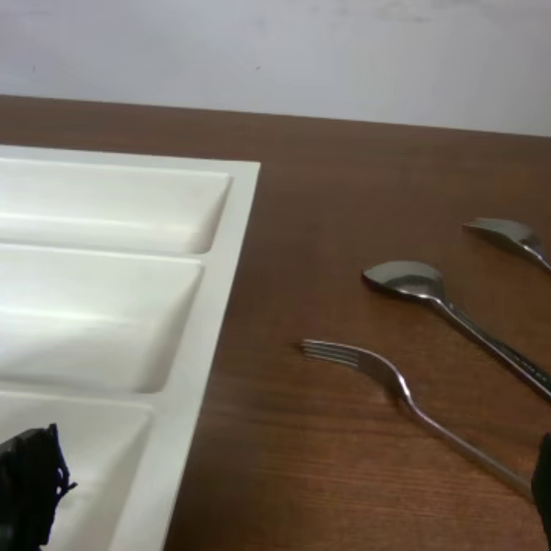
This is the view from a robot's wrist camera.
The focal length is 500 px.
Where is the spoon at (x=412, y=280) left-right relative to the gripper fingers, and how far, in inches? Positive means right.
3
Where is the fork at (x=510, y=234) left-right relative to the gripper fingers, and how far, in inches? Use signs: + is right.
7
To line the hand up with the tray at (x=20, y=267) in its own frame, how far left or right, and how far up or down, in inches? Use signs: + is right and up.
[-7, -2]
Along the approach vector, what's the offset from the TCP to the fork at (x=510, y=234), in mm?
305
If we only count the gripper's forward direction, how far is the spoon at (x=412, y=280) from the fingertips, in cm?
25
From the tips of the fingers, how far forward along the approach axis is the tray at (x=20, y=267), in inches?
8
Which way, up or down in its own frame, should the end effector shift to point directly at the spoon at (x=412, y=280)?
down
